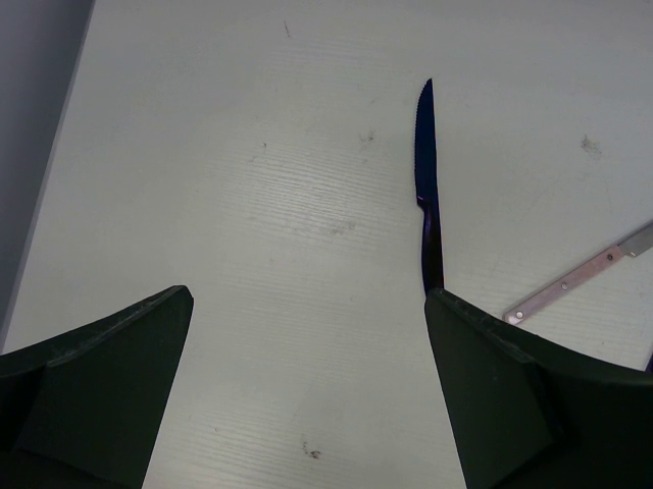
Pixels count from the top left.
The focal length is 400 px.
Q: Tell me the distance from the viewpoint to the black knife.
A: 0.350 m
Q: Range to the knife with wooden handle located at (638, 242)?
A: 0.333 m
